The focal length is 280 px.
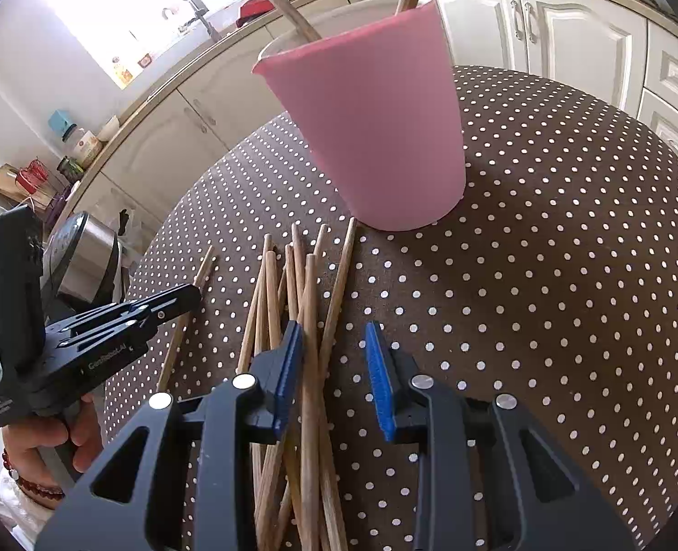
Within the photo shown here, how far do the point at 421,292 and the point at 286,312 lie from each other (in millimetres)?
68

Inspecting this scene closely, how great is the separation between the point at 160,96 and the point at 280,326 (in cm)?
96.2

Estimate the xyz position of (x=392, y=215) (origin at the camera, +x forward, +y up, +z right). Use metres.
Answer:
(0.131, 0.029, 0.026)

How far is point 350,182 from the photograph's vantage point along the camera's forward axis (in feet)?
0.394

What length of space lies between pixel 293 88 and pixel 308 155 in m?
0.125

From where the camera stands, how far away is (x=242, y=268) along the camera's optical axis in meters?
0.172

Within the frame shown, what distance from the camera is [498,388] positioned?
0.300ft

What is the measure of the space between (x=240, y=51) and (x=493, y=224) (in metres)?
1.083

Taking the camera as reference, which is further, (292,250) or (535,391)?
(292,250)

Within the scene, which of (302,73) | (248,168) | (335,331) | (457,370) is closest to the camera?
(302,73)

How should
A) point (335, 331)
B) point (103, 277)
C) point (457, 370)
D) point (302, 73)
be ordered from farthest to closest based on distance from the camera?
point (103, 277)
point (335, 331)
point (457, 370)
point (302, 73)

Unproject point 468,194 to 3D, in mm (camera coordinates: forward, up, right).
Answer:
(135, 43, 70)

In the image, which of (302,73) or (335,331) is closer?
(302,73)

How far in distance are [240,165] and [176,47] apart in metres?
1.389

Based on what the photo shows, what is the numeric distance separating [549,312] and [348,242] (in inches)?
4.12

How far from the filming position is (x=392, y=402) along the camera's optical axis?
0.216 ft

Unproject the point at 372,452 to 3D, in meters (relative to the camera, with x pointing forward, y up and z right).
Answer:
(0.099, -0.073, 0.014)

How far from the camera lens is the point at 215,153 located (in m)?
0.928

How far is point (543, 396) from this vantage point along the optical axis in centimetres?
8.2

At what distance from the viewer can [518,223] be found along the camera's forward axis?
11.7cm

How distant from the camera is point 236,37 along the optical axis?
2.220ft

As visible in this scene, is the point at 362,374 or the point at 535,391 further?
the point at 362,374

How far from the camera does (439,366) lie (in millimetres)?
105
